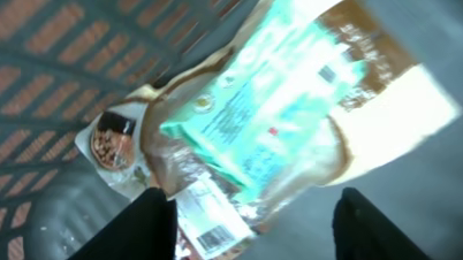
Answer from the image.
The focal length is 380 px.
Given the gripper's current pointing direction, how far ahead of the fingertips is the label located at (212, 224)? Say it as you would aloud.
Answer: eleven centimetres
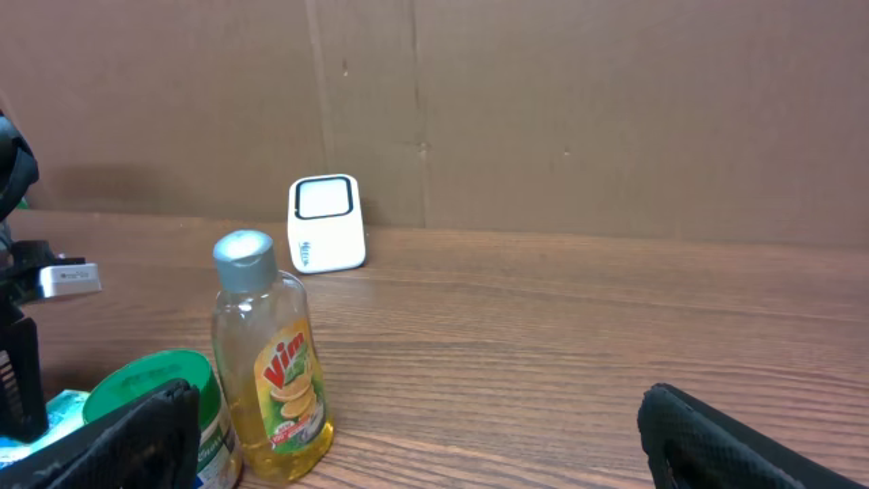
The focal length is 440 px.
Given the gripper's current pointing direction, how far ahead of the fingertips is the yellow bottle? Say it as you would aloud.
Answer: thirteen centimetres
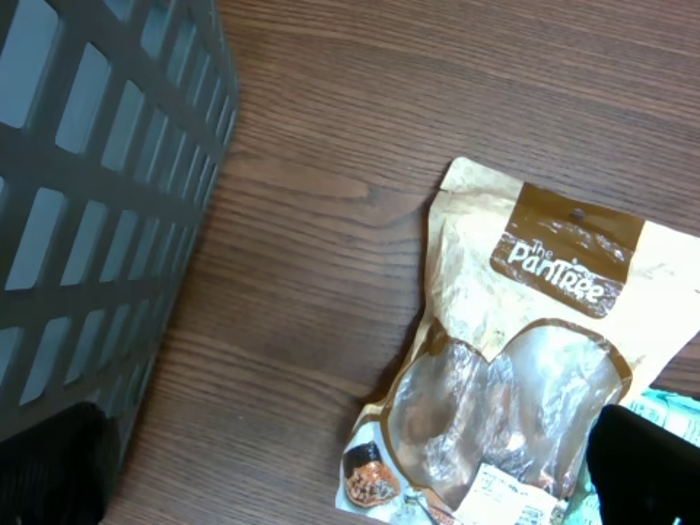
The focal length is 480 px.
Given the gripper's current pointing direction, how far ahead of the fingertips is the snack pouch located at (570, 289)? Say it as you would aloud.
Answer: sixteen centimetres
